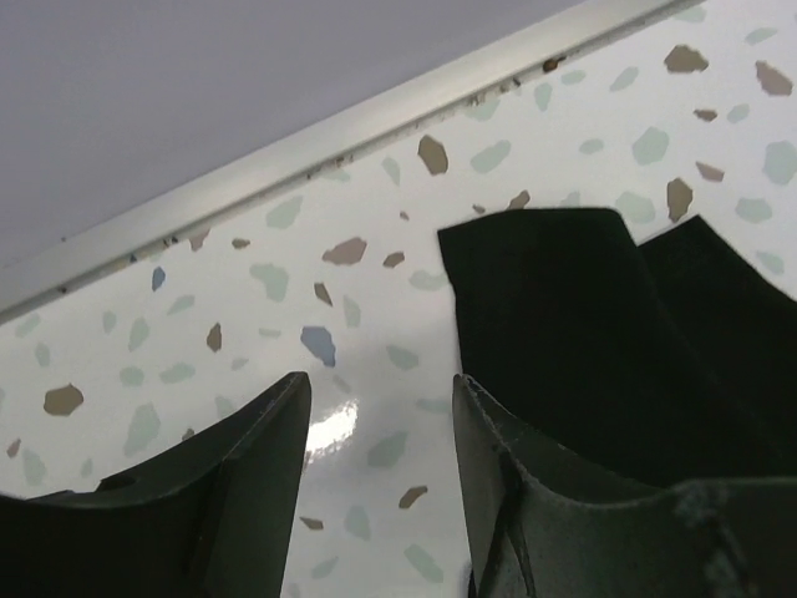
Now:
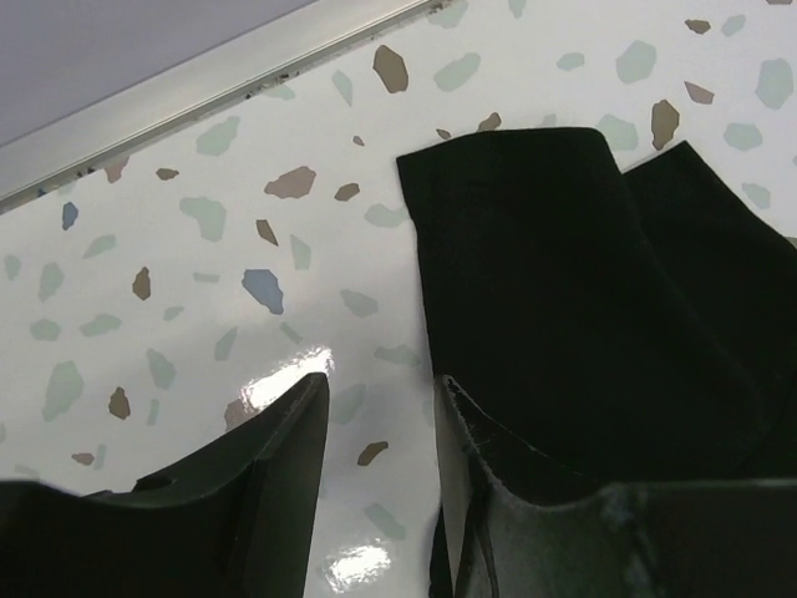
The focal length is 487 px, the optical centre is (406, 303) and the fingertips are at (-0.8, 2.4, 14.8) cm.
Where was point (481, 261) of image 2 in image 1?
[513, 321]
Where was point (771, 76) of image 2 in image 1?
[777, 157]
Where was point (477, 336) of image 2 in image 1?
[510, 390]
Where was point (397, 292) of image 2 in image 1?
[437, 348]
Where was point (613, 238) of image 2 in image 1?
[632, 303]
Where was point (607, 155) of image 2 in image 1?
[622, 230]
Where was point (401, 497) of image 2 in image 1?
[440, 540]
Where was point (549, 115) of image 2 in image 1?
[573, 192]
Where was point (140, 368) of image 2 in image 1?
[208, 411]
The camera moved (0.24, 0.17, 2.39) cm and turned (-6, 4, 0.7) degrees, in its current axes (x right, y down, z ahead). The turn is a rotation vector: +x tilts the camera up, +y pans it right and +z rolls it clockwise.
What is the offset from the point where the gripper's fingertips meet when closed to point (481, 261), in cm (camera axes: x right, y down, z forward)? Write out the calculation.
Same point in image 1: (513, 321)
Lens distortion: small
Corrected for the turn = (513, 321) rotated by (6, -4, -0.7) degrees = (478, 269)
Parallax in y = 269 - 261 = 8 px, too small to triangulate
Depth ≈ 19.4 cm
Right of the camera = (x - centre x) × depth / focal length = (481 - 406) × 19.4 / 487 = 3.0 cm
Down from the camera = (y - centre y) × depth / focal length = (261 - 303) × 19.4 / 487 = -1.7 cm
Offset = (right, down, depth) - fingertips = (3.0, -1.7, 19.4) - (-0.8, 2.4, 14.8) = (3.8, -4.1, 4.6) cm
Is that point where the fingertips would close? no
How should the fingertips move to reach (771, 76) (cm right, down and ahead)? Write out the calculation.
Same point in image 1: (777, 157)
Lens distortion: small
Corrected for the turn = (777, 157) rotated by (6, -4, -0.7) degrees = (736, 104)
Parallax in x = 736 - 771 = -35 px
Pixels from centre = 736 - 406 = 330 px
Depth = (focal length × move right - pixels from centre × move ahead) / parallax = (487 × 0.24 - 330 × 2.39) / (-35) = (116.88 - 788.7) / (-35) = -671.82 / (-35) = 19.2 cm
Right of the camera ≈ 14.6 cm
Down from the camera ≈ -9.0 cm
Offset = (right, down, depth) - fingertips = (14.6, -9.0, 19.2) - (-0.8, 2.4, 14.8) = (15.4, -11.4, 4.4) cm
Is that point where the fingertips would close? no
